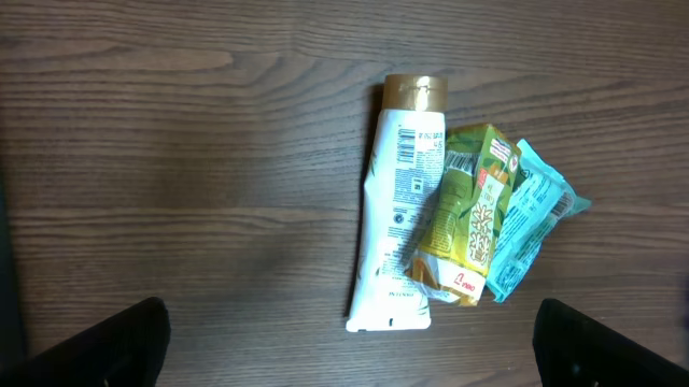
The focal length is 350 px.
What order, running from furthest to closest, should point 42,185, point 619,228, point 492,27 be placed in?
point 619,228, point 492,27, point 42,185

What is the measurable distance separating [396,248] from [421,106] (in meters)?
0.110

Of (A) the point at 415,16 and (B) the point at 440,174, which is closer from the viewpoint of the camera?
(B) the point at 440,174

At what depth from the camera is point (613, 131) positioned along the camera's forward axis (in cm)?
33.6

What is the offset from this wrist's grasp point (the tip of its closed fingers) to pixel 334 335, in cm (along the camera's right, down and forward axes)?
(-0.9, 9.0, 21.1)

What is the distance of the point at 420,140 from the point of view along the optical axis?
0.843 feet

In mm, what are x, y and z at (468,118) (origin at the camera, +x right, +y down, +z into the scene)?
(109, -68, 310)

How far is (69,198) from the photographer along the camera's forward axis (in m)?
0.262

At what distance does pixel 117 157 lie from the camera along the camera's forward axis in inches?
10.46

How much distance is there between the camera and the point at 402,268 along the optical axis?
0.276 m

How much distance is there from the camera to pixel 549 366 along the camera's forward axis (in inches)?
3.30

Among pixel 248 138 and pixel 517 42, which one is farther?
pixel 517 42

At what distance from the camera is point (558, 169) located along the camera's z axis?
0.329m

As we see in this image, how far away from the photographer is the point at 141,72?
0.264 meters

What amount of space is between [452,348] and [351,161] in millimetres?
200

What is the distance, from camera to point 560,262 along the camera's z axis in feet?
1.109

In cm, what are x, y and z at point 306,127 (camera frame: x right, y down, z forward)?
(-3.2, -5.5, 28.7)

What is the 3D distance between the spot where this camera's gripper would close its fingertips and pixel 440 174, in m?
0.190

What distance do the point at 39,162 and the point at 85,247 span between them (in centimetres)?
7.1

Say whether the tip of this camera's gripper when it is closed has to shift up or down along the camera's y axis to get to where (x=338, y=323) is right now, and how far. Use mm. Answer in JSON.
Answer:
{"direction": "down", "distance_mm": 78}

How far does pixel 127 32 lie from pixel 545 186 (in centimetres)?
35.3

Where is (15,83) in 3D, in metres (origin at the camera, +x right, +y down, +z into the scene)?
(-0.239, -0.081, 0.251)

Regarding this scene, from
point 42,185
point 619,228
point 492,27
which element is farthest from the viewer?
point 619,228

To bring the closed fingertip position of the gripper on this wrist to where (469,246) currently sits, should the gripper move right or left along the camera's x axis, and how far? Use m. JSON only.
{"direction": "right", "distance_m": 0.090}

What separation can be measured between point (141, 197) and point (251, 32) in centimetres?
15.5

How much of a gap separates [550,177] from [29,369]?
33.8cm
